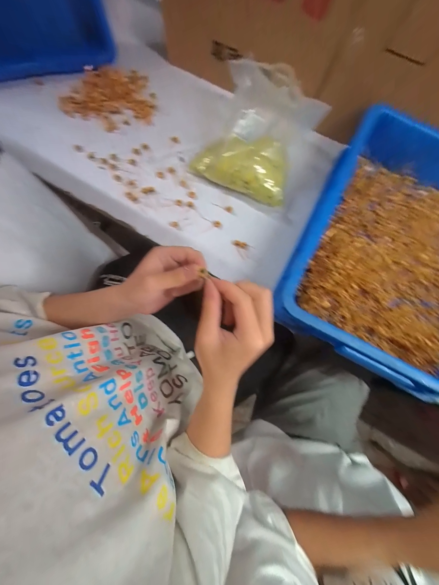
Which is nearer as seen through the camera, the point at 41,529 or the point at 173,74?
the point at 41,529

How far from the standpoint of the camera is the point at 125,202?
41.0 centimetres

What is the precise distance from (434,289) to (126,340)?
21.52 inches

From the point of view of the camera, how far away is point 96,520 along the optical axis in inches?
5.97

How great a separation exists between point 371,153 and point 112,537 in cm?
64.4

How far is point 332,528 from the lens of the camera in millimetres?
257

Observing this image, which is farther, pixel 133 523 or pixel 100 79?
pixel 100 79

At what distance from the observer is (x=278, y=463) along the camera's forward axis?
393 millimetres

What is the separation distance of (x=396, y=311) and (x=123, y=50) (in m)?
0.78

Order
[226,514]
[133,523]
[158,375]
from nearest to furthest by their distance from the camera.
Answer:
[133,523] → [226,514] → [158,375]

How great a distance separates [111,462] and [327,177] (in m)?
0.57

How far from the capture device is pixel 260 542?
0.26m

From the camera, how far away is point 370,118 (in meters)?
0.39

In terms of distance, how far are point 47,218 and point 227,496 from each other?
21.33 inches

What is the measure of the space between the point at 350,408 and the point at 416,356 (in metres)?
0.20

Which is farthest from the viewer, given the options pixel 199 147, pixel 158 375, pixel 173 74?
pixel 173 74

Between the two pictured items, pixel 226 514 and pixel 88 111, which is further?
pixel 88 111

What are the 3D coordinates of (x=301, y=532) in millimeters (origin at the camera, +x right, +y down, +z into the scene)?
(103, 302, 269)

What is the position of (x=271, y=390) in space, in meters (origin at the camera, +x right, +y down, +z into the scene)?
(0.136, 0.258, 0.560)

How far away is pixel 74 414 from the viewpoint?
7.43 inches

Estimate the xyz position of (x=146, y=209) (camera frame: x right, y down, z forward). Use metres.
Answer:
(-0.142, -0.160, 0.414)

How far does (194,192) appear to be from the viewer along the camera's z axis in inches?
16.64

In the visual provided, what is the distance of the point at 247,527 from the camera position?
265mm
